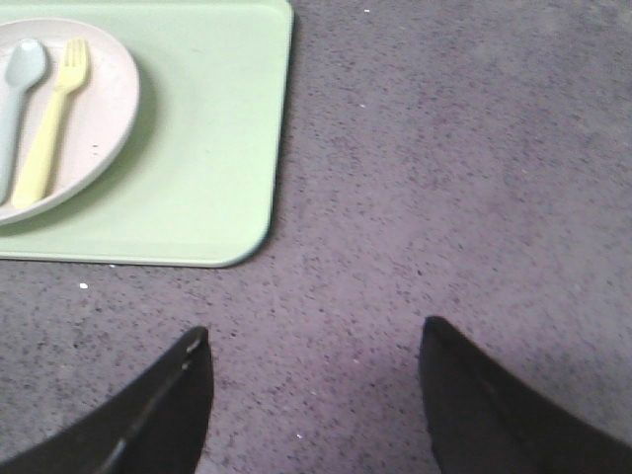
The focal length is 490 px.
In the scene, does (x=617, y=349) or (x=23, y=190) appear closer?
(x=617, y=349)

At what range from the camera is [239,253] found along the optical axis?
307mm

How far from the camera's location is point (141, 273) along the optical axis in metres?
0.318

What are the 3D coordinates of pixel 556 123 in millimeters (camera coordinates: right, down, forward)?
(178, -74, 358)

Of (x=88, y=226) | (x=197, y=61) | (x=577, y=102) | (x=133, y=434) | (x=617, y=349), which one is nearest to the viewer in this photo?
(x=133, y=434)

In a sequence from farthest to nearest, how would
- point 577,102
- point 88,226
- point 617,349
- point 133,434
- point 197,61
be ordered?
point 197,61 > point 577,102 > point 88,226 > point 617,349 > point 133,434

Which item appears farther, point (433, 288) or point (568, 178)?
point (568, 178)

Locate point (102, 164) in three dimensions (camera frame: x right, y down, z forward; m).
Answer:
(-0.140, -0.041, 0.325)

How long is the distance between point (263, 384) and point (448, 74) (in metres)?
0.274

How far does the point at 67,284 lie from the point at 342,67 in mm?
261

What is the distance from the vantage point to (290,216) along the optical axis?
332 mm

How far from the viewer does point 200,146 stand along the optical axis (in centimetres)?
36.4

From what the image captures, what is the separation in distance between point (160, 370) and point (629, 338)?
0.285m

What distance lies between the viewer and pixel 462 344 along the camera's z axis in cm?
9.8

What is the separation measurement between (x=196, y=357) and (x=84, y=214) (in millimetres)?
279

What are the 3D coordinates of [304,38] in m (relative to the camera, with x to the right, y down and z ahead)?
(-0.007, -0.161, 0.418)

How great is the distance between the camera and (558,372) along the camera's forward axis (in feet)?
0.899

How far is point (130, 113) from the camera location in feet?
1.169

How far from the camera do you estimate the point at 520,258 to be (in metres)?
0.309

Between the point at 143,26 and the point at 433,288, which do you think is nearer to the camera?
the point at 433,288

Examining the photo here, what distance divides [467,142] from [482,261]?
3.73 inches

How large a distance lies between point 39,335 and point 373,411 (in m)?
0.207

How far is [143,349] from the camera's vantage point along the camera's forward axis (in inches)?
11.56
